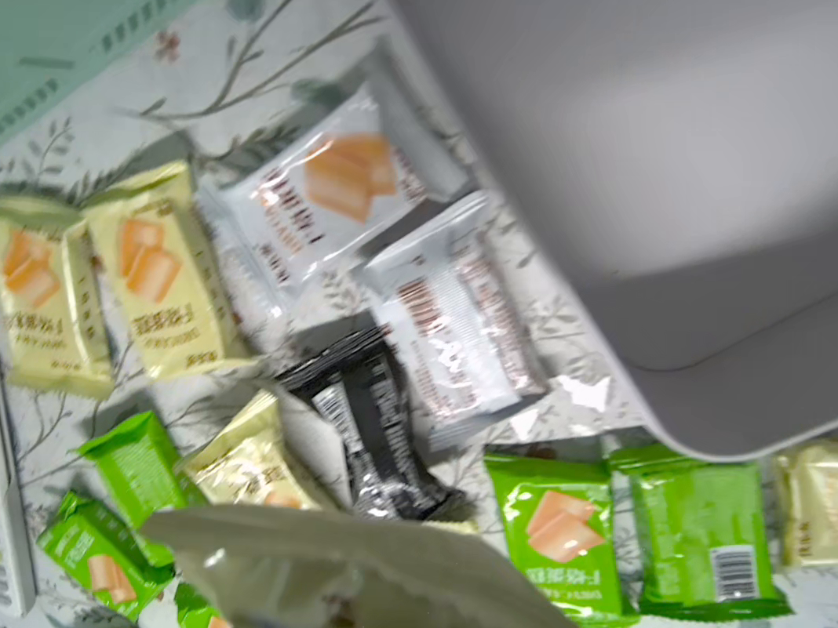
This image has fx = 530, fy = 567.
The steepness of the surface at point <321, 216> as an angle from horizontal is 3°.
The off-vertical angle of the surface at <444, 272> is 84°.
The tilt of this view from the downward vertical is 22°.
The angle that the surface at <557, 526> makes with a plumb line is 86°.
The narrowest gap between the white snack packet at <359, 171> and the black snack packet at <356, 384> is 2.4 cm.
